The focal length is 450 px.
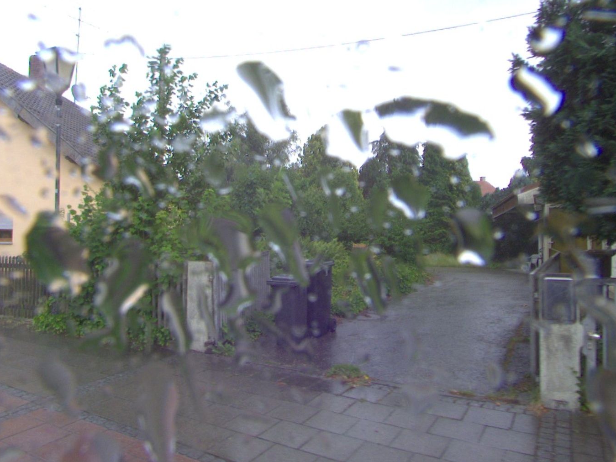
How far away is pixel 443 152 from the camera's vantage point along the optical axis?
131 ft

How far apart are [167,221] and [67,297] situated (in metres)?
1.92

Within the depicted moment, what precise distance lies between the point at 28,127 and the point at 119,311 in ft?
39.1

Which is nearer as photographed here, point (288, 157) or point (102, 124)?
point (102, 124)

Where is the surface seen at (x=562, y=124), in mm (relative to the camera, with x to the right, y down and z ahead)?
(2601, -1043, 4705)

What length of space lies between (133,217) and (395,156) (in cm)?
3512

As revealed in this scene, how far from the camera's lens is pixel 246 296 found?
255 inches

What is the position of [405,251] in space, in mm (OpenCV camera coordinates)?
(4037, 830, 18802)

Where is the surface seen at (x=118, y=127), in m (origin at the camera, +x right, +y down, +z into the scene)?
(-2.83, -1.49, 6.58)

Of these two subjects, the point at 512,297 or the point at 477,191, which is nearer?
the point at 512,297

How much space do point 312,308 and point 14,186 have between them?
43.8ft

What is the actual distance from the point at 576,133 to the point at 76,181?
14.5m

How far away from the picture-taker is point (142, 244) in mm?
6570

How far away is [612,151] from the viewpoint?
13.2 ft

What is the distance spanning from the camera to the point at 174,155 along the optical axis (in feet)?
21.7

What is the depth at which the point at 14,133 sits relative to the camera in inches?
586

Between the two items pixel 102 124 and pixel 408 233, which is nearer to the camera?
pixel 102 124

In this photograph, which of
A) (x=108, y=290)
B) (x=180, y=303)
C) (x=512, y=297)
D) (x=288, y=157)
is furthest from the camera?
(x=288, y=157)

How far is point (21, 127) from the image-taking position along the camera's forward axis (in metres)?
14.8

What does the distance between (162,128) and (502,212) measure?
823 inches

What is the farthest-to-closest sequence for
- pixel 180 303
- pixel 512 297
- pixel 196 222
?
pixel 512 297 > pixel 196 222 > pixel 180 303

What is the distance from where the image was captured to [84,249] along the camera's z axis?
663 centimetres

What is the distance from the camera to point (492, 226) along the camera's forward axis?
90.8 ft
